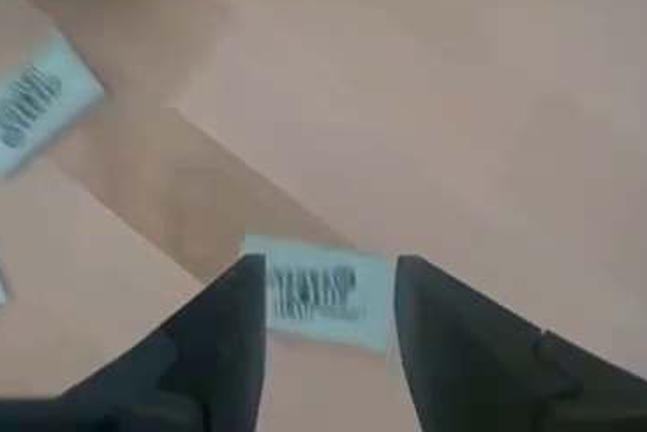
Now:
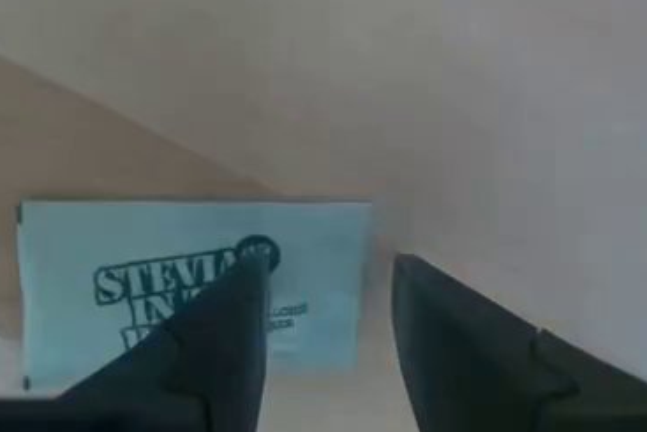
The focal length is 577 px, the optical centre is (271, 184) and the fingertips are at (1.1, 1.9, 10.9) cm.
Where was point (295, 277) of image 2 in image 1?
[361, 292]
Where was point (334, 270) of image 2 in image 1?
[380, 292]
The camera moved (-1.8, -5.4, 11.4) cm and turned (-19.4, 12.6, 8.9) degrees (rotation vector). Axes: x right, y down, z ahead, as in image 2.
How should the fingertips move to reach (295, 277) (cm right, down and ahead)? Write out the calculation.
Match in image 1: (361, 292)
Lens distortion: small
With the camera's turn undone = (361, 292) rotated by (19.4, -12.6, -8.9) degrees = (233, 89)
Shift in y = 89 - 277 = -188 px
Pixels from centre = 89 - 184 = -95 px
Depth = (focal length · move down - pixels from centre · move ahead) / shift = (577 · (-5.4) - (-95) · 11.4) / (-188) = (-3115.8 - (-1083)) / (-188) = -2032.8 / (-188) = 10.8 cm
Right of the camera = (x - centre x) · depth / focal length = (295 - 271) · 10.8 / 577 = 0.4 cm
Down from the camera = (y - centre y) · depth / focal length = (277 - 184) · 10.8 / 577 = 1.7 cm
Offset = (right, down, depth) - fingertips = (0.4, 1.7, 10.8) - (1.1, 1.9, 10.9) = (-0.7, -0.2, -0.1) cm
If I closed now, would that point be between the fingertips? yes
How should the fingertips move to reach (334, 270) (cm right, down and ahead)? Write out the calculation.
Match in image 1: (380, 292)
Lens distortion: small
With the camera's turn undone = (380, 292) rotated by (19.4, -12.6, -8.9) degrees = (251, 87)
Shift in y = 87 - 270 = -183 px
Pixels from centre = 87 - 184 = -97 px
Depth = (focal length · move down - pixels from centre · move ahead) / shift = (577 · (-5.4) - (-97) · 11.4) / (-183) = (-3115.8 - (-1105.8)) / (-183) = -2010 / (-183) = 11.0 cm
Right of the camera = (x - centre x) · depth / focal length = (334 - 271) · 11.0 / 577 = 1.2 cm
Down from the camera = (y - centre y) · depth / focal length = (270 - 184) · 11.0 / 577 = 1.6 cm
Offset = (right, down, depth) - fingertips = (1.2, 1.6, 11.0) - (1.1, 1.9, 10.9) = (0.1, -0.3, 0.1) cm
If I closed now, would that point be between the fingertips? yes
